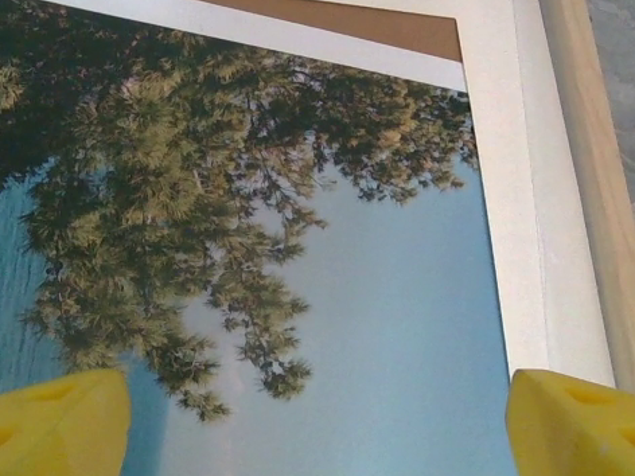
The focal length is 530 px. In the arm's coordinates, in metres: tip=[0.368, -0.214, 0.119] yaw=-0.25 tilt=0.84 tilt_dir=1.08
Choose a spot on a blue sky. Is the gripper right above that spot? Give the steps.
Blue sky: at (318, 416)
Going straight down, the gripper lands at: (244, 400)
Gap right in the picture ~ 0.027 m
Gap up in the picture ~ -0.004 m
Picture right, in the arm's axes = (cos(yaw), sin(yaw)) = (cos(-0.25), sin(-0.25)) = (0.969, -0.247)
Picture up, in the arm's axes = (-sin(yaw), cos(yaw)) = (0.247, 0.969)
Move = gap right * picture right + gap up * picture up = 0.027 * (0.969, -0.247) + (-0.004) * (0.247, 0.969) = (0.025, -0.011) m
Goal = tip + move = (0.368, -0.214) + (0.025, -0.011) = (0.393, -0.225) m
Distance to move = sqrt(0.025**2 + (-0.011)**2) = 0.027 m
Lined up (within 0.02 m)? 0.027 >= 0.02, so no
